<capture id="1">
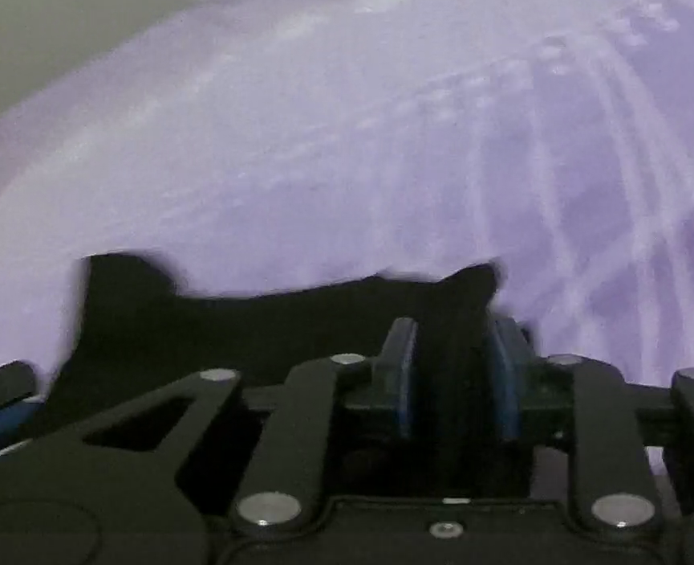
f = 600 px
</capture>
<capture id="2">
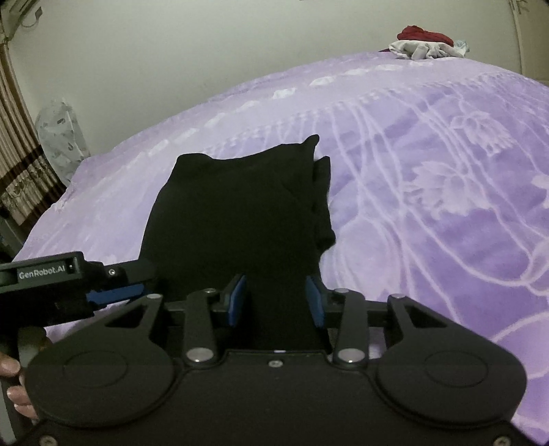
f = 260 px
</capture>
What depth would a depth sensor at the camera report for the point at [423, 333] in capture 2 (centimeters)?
About 5.9 centimetres.
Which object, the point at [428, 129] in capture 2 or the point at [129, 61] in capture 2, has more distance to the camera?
The point at [129, 61] in capture 2.
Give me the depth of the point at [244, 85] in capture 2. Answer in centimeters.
About 82.5 centimetres.
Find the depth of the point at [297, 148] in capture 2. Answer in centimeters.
About 28.1 centimetres.
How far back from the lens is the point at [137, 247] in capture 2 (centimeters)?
About 27.4 centimetres.
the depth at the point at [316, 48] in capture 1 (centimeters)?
About 44.4 centimetres.
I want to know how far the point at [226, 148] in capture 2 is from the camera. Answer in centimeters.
About 41.2 centimetres.
